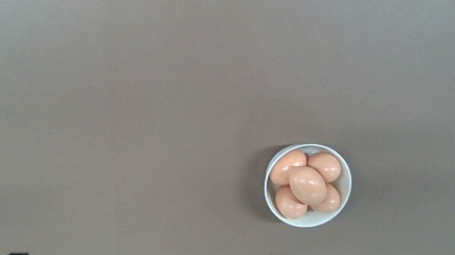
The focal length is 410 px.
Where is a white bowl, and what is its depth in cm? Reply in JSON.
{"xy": [313, 219], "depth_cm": 56.1}
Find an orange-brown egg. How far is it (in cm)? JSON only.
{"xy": [289, 205], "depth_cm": 54.4}
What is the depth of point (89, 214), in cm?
59.9
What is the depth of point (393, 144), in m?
0.582
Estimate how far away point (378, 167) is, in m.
0.588
